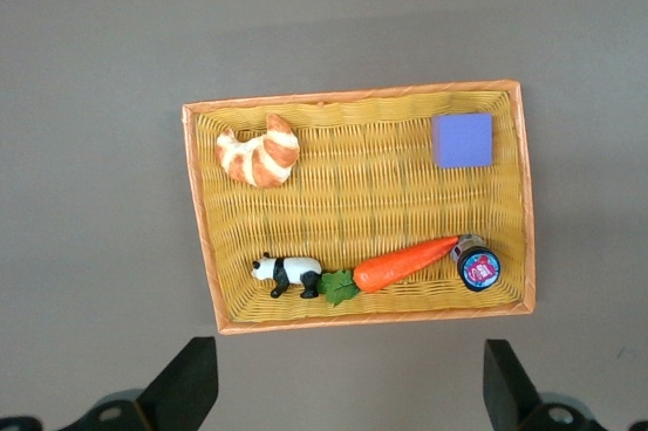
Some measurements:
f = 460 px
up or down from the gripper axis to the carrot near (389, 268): down
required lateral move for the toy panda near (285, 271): left
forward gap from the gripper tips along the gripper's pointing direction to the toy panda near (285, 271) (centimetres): 41
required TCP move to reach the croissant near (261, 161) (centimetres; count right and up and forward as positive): (-13, +7, +39)
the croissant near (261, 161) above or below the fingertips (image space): above
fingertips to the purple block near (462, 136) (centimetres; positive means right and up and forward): (+11, +10, +37)
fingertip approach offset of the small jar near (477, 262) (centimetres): 36
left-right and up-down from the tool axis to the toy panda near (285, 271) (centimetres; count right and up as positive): (-11, -7)
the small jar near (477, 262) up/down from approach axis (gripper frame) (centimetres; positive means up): -5
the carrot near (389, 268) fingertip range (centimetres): 42
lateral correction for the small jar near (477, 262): right
